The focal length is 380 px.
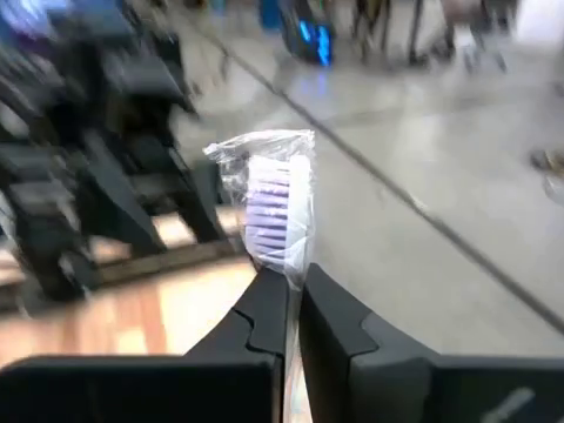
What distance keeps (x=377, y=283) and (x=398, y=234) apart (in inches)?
17.26

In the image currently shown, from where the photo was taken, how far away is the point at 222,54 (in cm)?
500.1

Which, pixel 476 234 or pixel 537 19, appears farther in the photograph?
pixel 537 19

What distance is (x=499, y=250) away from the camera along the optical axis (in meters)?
2.194

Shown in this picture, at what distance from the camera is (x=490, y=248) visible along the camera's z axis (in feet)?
7.244

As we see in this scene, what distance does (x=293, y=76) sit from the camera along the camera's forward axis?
4.485 meters

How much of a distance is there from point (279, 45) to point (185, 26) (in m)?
1.481

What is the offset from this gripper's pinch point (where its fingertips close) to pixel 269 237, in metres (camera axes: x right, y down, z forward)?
(-0.006, -0.012, -0.013)

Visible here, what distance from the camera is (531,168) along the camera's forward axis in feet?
9.684

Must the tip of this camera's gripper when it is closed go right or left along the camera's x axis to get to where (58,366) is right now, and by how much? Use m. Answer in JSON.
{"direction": "left", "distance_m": 0.023}

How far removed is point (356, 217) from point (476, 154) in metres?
1.388

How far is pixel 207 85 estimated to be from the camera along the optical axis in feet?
13.515

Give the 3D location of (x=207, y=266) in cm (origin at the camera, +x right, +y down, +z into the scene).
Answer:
(-15.0, 10.8, 75.0)

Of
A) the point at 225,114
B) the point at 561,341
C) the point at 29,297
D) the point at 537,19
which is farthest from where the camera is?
the point at 537,19

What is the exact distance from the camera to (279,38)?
19.161 ft

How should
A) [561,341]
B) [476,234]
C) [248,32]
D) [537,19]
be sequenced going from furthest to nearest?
[248,32]
[537,19]
[476,234]
[561,341]

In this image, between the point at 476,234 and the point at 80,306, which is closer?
the point at 80,306

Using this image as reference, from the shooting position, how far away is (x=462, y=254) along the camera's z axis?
215.5 cm

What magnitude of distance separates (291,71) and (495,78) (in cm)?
236.0

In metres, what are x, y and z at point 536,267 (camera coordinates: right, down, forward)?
(1.338, 0.295, 2.105)

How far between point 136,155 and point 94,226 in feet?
0.195

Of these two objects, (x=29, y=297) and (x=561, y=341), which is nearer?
(x=29, y=297)

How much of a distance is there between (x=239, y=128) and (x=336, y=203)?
1271 millimetres

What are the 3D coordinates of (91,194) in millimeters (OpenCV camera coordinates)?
(-121, -11, 232)

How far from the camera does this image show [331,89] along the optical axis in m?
4.170

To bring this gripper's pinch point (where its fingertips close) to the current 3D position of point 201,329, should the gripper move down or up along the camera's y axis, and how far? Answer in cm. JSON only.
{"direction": "down", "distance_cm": 17.8}

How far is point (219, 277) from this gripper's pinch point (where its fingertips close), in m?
0.636
